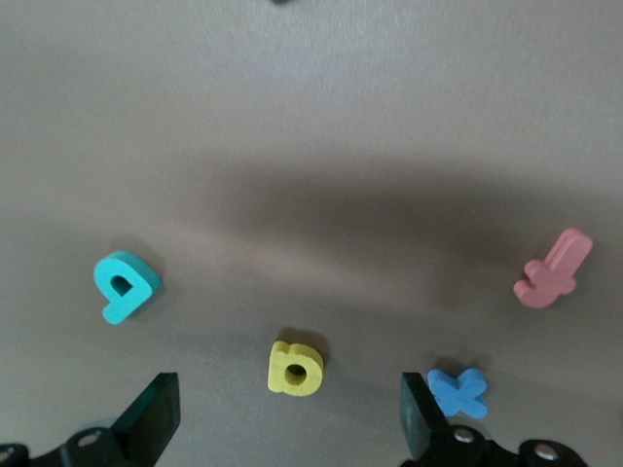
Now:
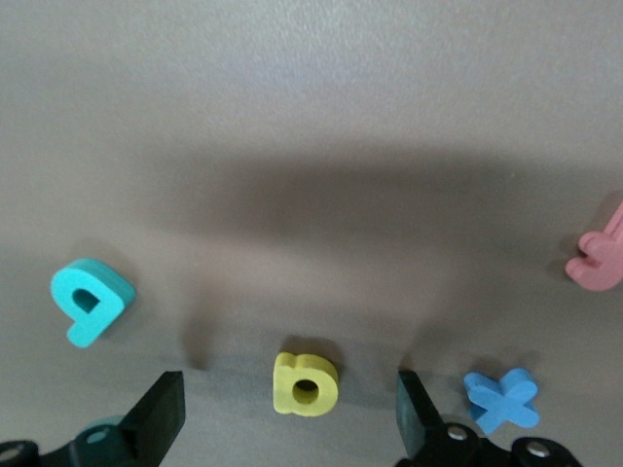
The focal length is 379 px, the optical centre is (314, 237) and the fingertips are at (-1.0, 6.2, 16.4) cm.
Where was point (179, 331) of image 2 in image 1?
[194, 316]
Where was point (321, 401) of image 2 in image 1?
[308, 384]
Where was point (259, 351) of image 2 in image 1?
[259, 338]
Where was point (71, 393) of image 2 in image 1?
[98, 363]
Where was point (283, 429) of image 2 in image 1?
[274, 406]
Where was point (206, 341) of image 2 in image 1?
[215, 326]
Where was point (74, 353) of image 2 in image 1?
[106, 328]
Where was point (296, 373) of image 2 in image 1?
[289, 359]
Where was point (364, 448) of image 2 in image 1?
[341, 428]
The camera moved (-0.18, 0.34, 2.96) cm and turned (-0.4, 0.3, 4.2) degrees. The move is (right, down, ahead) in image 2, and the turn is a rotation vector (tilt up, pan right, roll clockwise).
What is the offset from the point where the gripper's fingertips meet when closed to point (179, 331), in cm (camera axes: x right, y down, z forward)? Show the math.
In image 1: (194, 316)
Lens distortion: small
Without the rotation = (194, 316) rotated by (0.4, -0.3, -4.2) degrees = (198, 322)
Parallax in x = 198 - 179 = 19 px
Pixels from centre = 198 - 314 = -116 px
Depth = (focal length * move right - pixels from centre * move ahead) / parallax = (379 * (-0.18) - (-116) * 2.96) / 19 = (-68.22 - (-343.36)) / 19 = 275.14 / 19 = 14.5 cm
Right of the camera = (x - centre x) * depth / focal length = (179 - 314) * 14.5 / 379 = -5.2 cm
Down from the camera = (y - centre y) * depth / focal length = (331 - 237) * 14.5 / 379 = 3.6 cm
Offset = (right, down, depth) - fingertips = (-5.2, 3.6, 14.5) - (-1.0, 6.2, 16.4) = (-4.2, -2.6, -1.9) cm
Between the fingers? no
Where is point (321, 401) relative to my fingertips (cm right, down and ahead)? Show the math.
In image 1: (308, 384)
Lens distortion: small
Without the rotation = (308, 384) rotated by (0.4, -0.3, -4.2) degrees = (317, 381)
Parallax in y = 381 - 401 = -20 px
Pixels from centre = 381 - 237 = 144 px
Depth = (focal length * move down - pixels from centre * move ahead) / parallax = (379 * 0.34 - 144 * 2.96) / (-20) = (128.86 - 426.24) / (-20) = -297.38 / (-20) = 14.9 cm
Right of the camera = (x - centre x) * depth / focal length = (321 - 314) * 14.9 / 379 = 0.3 cm
Down from the camera = (y - centre y) * depth / focal length = (401 - 237) * 14.9 / 379 = 6.4 cm
Offset = (right, down, depth) - fingertips = (0.3, 6.4, 14.9) - (-1.0, 6.2, 16.4) = (1.3, 0.2, -1.5) cm
Between the fingers? yes
